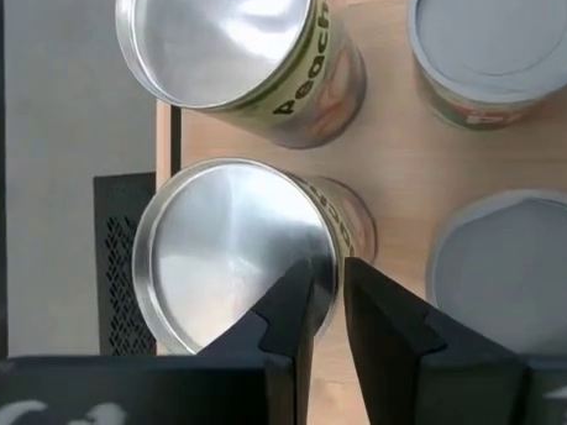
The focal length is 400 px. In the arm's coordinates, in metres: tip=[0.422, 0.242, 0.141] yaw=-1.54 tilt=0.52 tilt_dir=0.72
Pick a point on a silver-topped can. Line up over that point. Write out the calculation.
Silver-topped can: at (237, 252)
Going straight down, the gripper lands at: (327, 275)
Gap right in the image ≈ -0.027 m
Gap up in the image ≈ 0.006 m
Image right, in the arm's axes = (cos(yaw), sin(yaw)) = (cos(-1.54), sin(-1.54)) = (0.031, -1.000)
Image up, in the arm's axes = (-sin(yaw), cos(yaw)) = (1.000, 0.031)
Move = gap right · image right + gap up · image up = -0.027 · (0.031, -1.000) + 0.006 · (1.000, 0.031) = (0.005, 0.027) m
Target = tip + move = (0.422, 0.242) + (0.005, 0.027) = (0.427, 0.269) m
Distance to move = √(0.005² + 0.027²) = 0.027 m
Lined up already (within 0.02 m)? 0.027 ≥ 0.02, so no
